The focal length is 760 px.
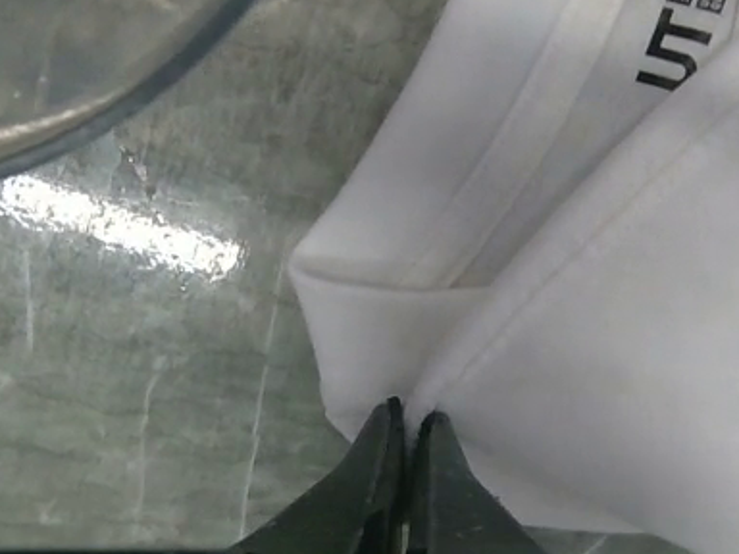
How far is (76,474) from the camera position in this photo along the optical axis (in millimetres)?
167

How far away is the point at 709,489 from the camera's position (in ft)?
0.554

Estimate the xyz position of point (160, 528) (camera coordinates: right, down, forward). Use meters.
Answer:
(-0.047, 0.057, 0.171)

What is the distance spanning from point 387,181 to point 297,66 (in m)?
0.027

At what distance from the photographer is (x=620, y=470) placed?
16.6 cm

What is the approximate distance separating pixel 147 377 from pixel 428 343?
0.194 ft

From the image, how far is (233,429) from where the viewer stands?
165mm

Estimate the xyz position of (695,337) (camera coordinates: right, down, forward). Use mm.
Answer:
(72, 13, 159)

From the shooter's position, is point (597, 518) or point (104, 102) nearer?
point (104, 102)

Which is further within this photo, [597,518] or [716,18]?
[597,518]

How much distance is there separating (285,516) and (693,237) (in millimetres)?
107

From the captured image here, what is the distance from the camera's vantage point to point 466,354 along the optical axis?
0.516 feet

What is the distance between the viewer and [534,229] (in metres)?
0.153

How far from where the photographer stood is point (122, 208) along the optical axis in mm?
151

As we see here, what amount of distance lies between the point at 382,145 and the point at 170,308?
5.4 cm

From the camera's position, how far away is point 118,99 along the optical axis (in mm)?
145

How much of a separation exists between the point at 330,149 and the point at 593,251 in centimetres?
5.7

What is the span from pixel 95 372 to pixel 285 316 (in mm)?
41

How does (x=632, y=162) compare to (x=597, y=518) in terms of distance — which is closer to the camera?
(x=632, y=162)

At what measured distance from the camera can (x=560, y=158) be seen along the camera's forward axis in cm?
14.9

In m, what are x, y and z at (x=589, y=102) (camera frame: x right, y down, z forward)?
(0.043, -0.034, 0.146)
